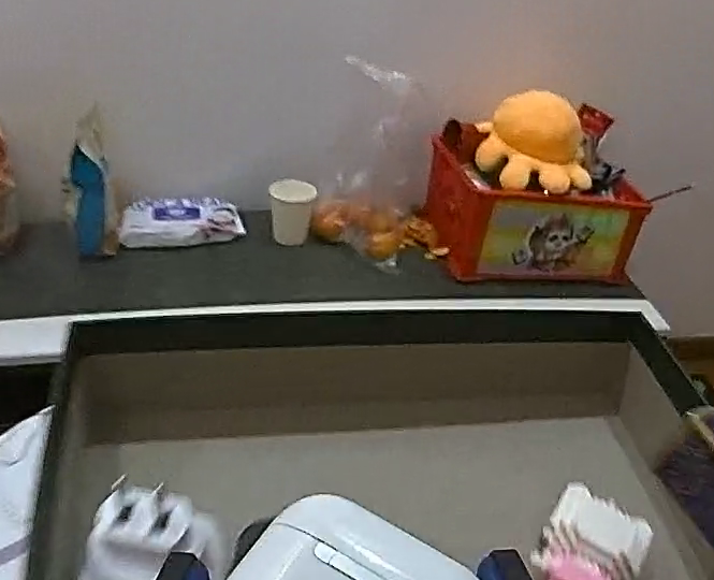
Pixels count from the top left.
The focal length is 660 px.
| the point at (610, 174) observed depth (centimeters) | 106 |
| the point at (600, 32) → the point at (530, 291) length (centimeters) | 50 |
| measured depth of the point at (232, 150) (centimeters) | 106 |
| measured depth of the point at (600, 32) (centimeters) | 107 |
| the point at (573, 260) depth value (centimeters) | 105 |
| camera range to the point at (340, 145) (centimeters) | 104 |
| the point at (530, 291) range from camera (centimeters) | 103 |
